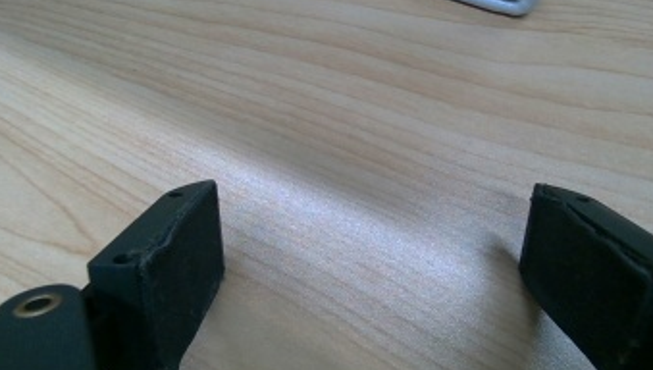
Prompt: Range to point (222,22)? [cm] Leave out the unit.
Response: 14.7

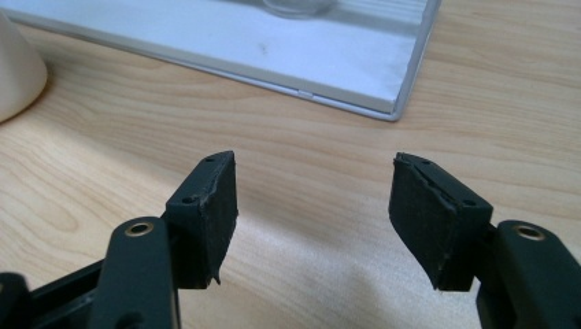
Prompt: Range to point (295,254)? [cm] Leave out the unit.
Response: 13.3

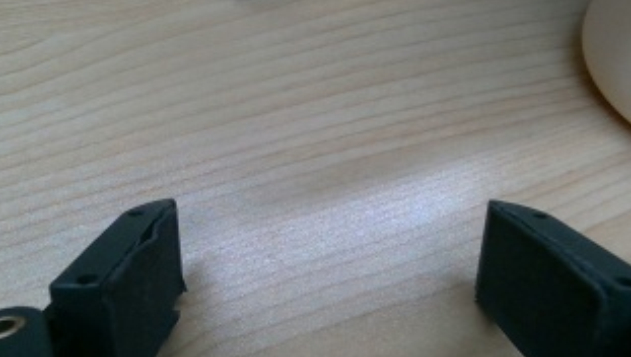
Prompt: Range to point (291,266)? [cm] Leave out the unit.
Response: 10.7

